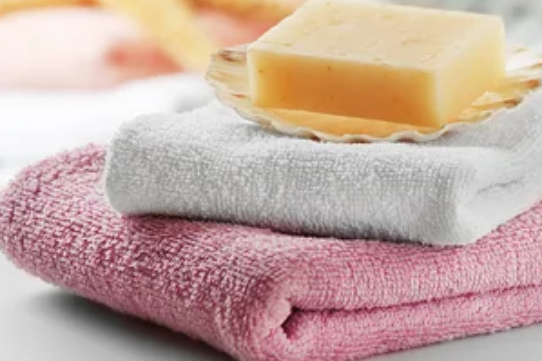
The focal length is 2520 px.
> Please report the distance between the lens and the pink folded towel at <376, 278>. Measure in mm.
773 millimeters
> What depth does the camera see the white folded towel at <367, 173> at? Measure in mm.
787 millimeters
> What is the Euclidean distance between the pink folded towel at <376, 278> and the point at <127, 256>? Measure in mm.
87 millimeters
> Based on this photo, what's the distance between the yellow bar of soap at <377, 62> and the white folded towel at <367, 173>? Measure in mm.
47 millimeters
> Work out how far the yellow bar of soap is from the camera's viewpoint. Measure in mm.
819 millimeters
